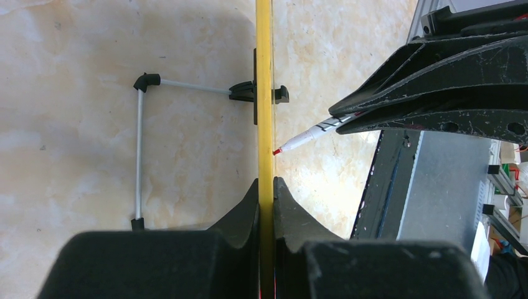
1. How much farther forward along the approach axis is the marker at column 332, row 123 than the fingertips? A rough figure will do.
Roughly 7 cm ahead of the tips.
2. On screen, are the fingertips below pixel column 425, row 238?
No.
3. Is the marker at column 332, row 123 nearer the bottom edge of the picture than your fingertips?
No.
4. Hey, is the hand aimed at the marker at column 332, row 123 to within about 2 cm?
No.
